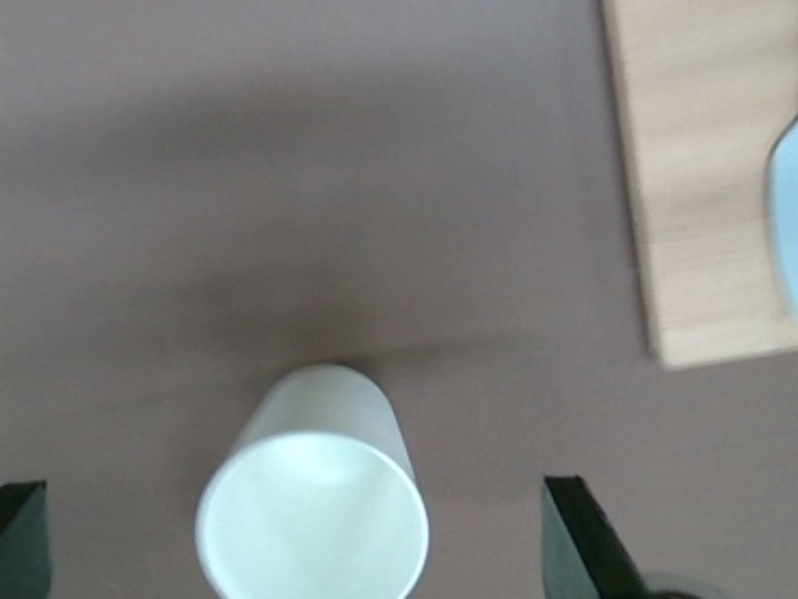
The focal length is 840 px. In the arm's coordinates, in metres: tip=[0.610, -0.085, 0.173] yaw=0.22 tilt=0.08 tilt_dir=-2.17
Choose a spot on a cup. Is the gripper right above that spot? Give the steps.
Cup: pixel (290, 563)
Spot straight below the gripper: (346, 260)
Error right in the picture ~ -0.018 m
Error up in the picture ~ -0.099 m
Picture right, in the arm's axes = (cos(yaw), sin(yaw)) = (cos(0.22), sin(0.22)) = (0.976, 0.218)
Picture up, in the arm's axes = (-sin(yaw), cos(yaw)) = (-0.218, 0.976)
Move = error right * picture right + error up * picture up = -0.018 * (0.976, 0.218) + (-0.099) * (-0.218, 0.976) = (0.004, -0.101) m
Target = tip + move = (0.610, -0.085) + (0.004, -0.101) = (0.614, -0.186) m
Distance to move = sqrt(0.004**2 + (-0.101)**2) = 0.101 m
Lined up (within 0.02 m)? 0.101 >= 0.02, so no
